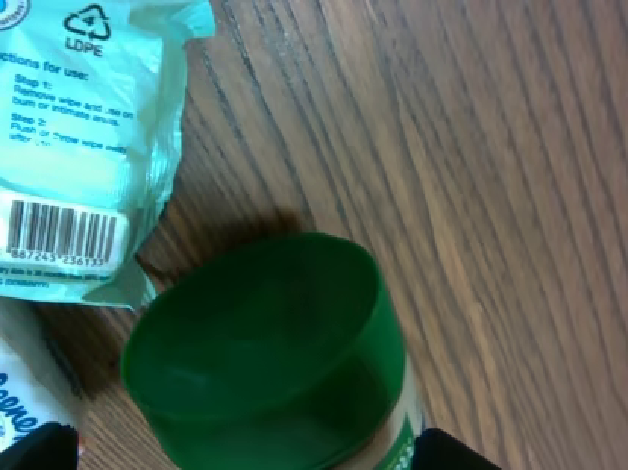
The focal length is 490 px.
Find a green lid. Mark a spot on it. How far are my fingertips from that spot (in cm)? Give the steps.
Where the fingertips would meet: pixel (246, 451), depth ≈ 9.5 cm
Green lid: pixel (263, 363), depth ≈ 10.6 cm
Forward = object depth − fingertip depth = 10.6 − 9.5 = 1.1 cm
Right of the fingertips ≈ 0.4 cm
Down from the fingertips ≈ -1.5 cm
Total distance = √(forward² + right² + down²) = √(1.1² + 0.4² + (-1.5)²) = 1.9 cm
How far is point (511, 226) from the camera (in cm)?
17.0
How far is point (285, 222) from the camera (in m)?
0.150
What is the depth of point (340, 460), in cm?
10.2
